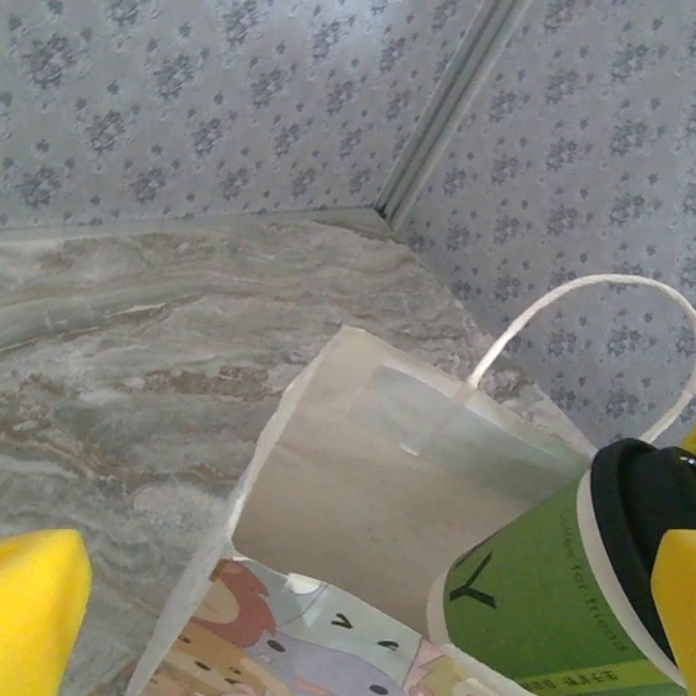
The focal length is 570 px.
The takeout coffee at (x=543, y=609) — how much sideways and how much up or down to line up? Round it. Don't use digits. Right six centimetres / down nine centimetres.
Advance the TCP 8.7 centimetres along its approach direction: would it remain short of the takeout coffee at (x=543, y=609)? No.
